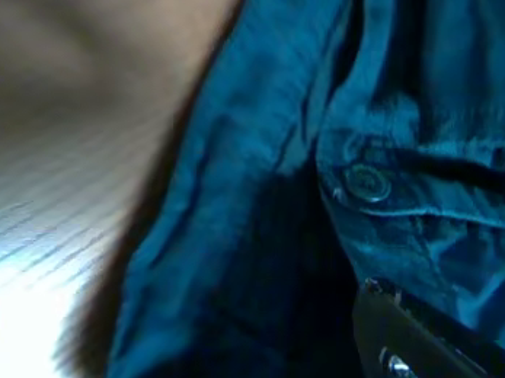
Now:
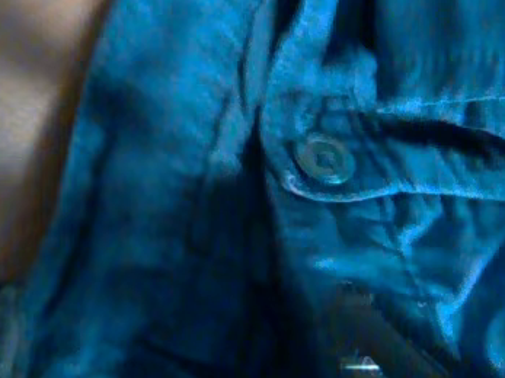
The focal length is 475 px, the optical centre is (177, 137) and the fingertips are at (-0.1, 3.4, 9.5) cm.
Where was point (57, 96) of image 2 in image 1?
[173, 119]
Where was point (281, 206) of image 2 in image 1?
[334, 214]
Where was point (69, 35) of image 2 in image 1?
[186, 75]
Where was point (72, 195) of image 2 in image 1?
[177, 192]
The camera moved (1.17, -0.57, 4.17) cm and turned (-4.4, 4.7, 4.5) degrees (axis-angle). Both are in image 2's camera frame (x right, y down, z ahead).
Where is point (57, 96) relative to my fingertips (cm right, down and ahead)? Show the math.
Match in image 1: (173, 119)
Lens distortion: small
Without the rotation = (173, 119) rotated by (4.4, -4.7, -4.5) degrees = (131, 84)
Disparity in x = 131 - 57 = 74 px
Pixels from centre = 131 - 177 = -46 px
Depth = (focal length * move right - pixels from centre * move ahead) / disparity = (475 * 1.17 - (-46) * 4.17) / 74 = (555.75 - (-191.82)) / 74 = 747.57 / 74 = 10.1 cm
Right of the camera = (x - centre x) * depth / focal length = (57 - 177) * 10.1 / 475 = -2.6 cm
Down from the camera = (y - centre y) * depth / focal length = (96 - 137) * 10.1 / 475 = -0.9 cm
Offset = (right, down, depth) - fingertips = (-2.6, -0.9, 10.1) - (-0.1, 3.4, 9.5) = (-2.5, -4.3, 0.6) cm
Between the fingers? no
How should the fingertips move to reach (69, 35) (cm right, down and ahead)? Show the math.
Match in image 1: (186, 75)
Lens distortion: small
Without the rotation = (186, 75) rotated by (4.4, -4.7, -4.5) degrees = (140, 38)
Disparity in x = 140 - 69 = 71 px
Pixels from centre = 140 - 177 = -37 px
Depth = (focal length * move right - pixels from centre * move ahead) / disparity = (475 * 1.17 - (-37) * 4.17) / 71 = (555.75 - (-154.29)) / 71 = 710.04 / 71 = 10.0 cm
Right of the camera = (x - centre x) * depth / focal length = (69 - 177) * 10.0 / 475 = -2.3 cm
Down from the camera = (y - centre y) * depth / focal length = (35 - 137) * 10.0 / 475 = -2.1 cm
Offset = (right, down, depth) - fingertips = (-2.3, -2.1, 10.0) - (-0.1, 3.4, 9.5) = (-2.2, -5.5, 0.5) cm
Between the fingers? no
